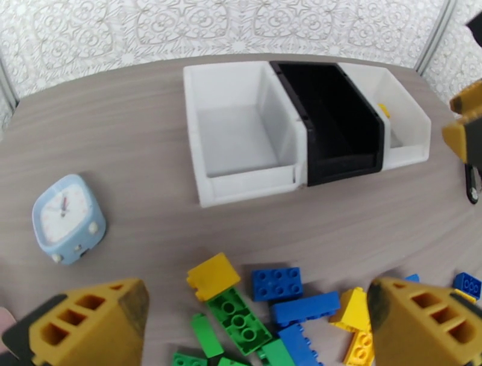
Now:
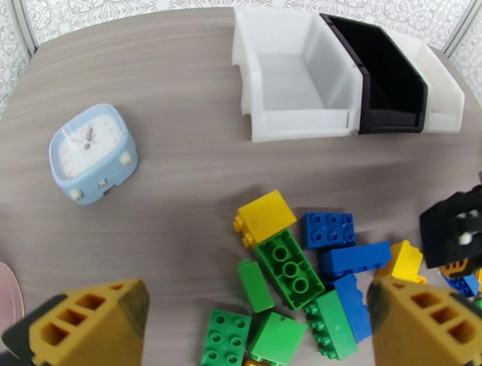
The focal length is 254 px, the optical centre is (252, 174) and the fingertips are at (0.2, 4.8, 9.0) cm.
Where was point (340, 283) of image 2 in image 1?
[285, 332]
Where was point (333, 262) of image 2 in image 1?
[277, 314]
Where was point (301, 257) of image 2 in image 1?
[247, 311]
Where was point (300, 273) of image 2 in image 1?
[248, 324]
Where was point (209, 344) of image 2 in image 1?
out of view
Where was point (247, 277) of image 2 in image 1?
[198, 329]
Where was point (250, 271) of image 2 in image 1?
[201, 324]
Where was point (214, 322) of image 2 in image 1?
[175, 363]
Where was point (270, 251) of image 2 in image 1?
[220, 306]
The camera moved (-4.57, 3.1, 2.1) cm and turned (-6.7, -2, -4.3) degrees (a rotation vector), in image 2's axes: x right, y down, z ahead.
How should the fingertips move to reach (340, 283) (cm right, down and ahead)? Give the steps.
In image 1: (285, 332)
Lens distortion: too large to triangulate
Estimated depth: about 18.2 cm
Right of the camera: about 7.2 cm
Down from the camera: about 8.8 cm
Offset = (right, down, depth) - fingertips = (7.2, 8.8, 18.2) - (0.2, 4.8, 9.0) = (7.0, 4.0, 9.2) cm
Would closing now pinch that exact spot? no
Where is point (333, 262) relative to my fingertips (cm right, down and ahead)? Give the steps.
In image 1: (277, 314)
Lens distortion: too large to triangulate
Estimated depth: about 19.0 cm
Right of the camera: about 6.6 cm
Down from the camera: about 7.1 cm
Offset = (right, down, depth) - fingertips = (6.6, 7.1, 19.0) - (0.2, 4.8, 9.0) = (6.4, 2.3, 10.0) cm
Would closing now pinch that exact spot? no
